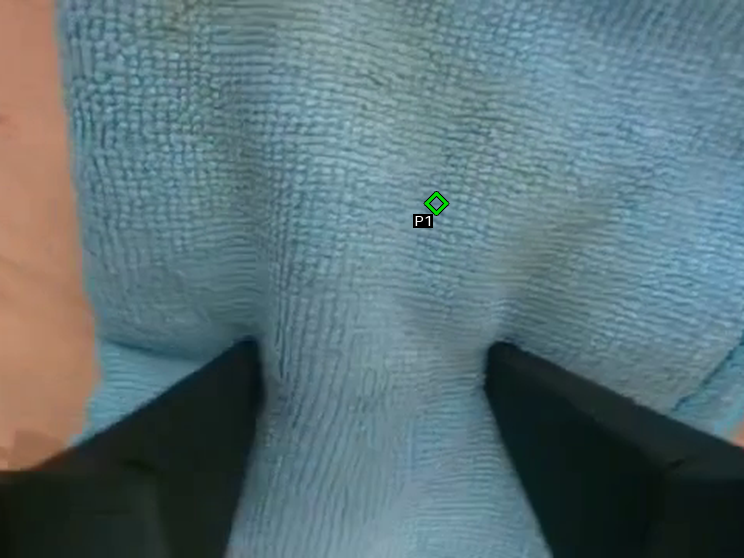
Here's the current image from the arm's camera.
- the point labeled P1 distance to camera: 0.087 m.
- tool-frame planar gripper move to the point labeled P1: Right 0.006 m, up 0.038 m.
